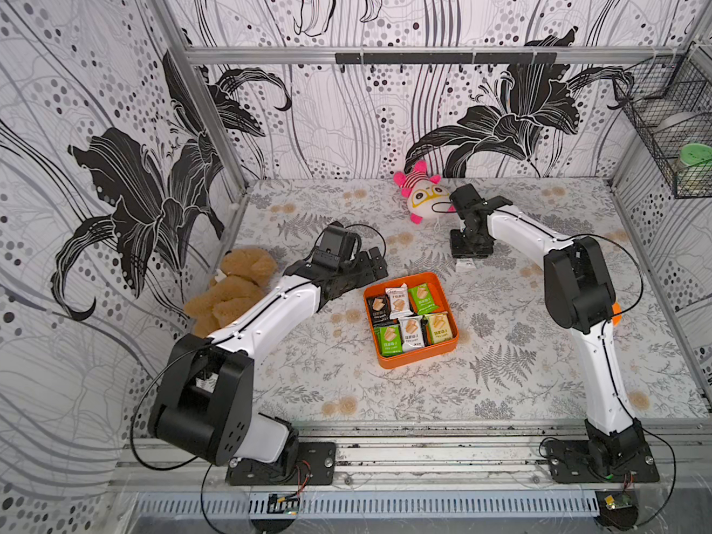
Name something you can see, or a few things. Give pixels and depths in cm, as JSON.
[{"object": "green lidded cup", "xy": [696, 164], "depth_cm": 73.2}, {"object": "tan teddy bear plush", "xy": [245, 271], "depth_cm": 93.0}, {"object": "aluminium corner frame post", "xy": [198, 92], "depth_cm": 99.5}, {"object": "black wire basket", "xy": [707, 136], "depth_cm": 82.6}, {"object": "white slotted cable duct", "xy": [146, 505], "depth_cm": 72.3}]
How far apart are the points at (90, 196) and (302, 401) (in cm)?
55.8
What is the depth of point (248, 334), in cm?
48.7
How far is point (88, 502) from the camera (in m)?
0.698
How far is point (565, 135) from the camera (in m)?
1.156
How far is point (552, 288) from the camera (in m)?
0.619
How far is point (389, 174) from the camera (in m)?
1.250
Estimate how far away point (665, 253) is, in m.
1.049
